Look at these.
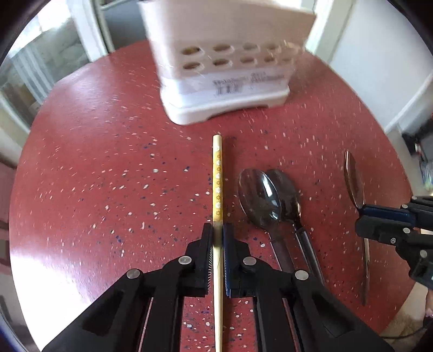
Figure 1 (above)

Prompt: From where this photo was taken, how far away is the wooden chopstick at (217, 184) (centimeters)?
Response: 13.9 cm

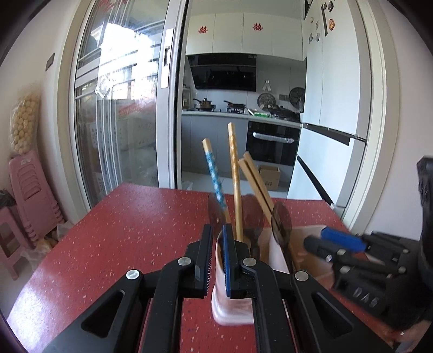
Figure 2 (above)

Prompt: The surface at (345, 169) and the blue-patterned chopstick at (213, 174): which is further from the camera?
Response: The surface at (345, 169)

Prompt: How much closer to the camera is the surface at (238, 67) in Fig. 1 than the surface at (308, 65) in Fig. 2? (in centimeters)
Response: 80.3 cm

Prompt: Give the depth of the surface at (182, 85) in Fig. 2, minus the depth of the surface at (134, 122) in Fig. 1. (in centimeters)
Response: 30.7 cm

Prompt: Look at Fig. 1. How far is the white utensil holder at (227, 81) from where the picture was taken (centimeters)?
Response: 12.1 cm

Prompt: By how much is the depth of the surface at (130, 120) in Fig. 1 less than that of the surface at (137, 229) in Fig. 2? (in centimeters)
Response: 17.0 cm

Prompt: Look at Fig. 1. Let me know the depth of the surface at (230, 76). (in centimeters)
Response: 11.7 cm

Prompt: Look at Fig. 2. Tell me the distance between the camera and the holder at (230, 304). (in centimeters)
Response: 14.8 cm

